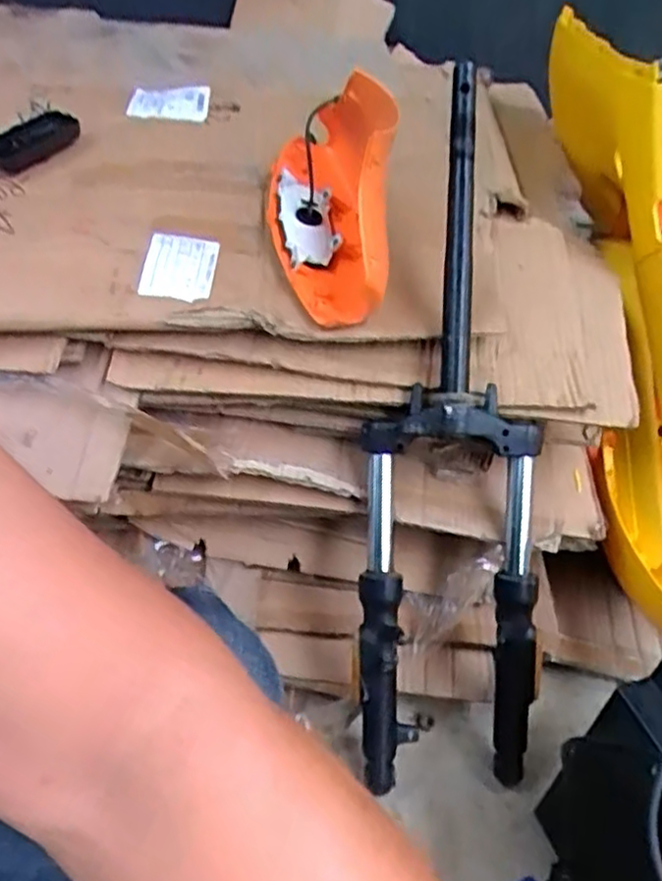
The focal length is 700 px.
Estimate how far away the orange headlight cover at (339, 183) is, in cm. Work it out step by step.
Edge pixels: (353, 71), (337, 329)
Real size ≈ 26.9 cm
Apparent size = √((353 − 337)² + (329 − 71)²) = 258 px
Distance = focal length × real size ÷ apparent size = 700 × 26.9 ÷ 258 = 73.0 cm
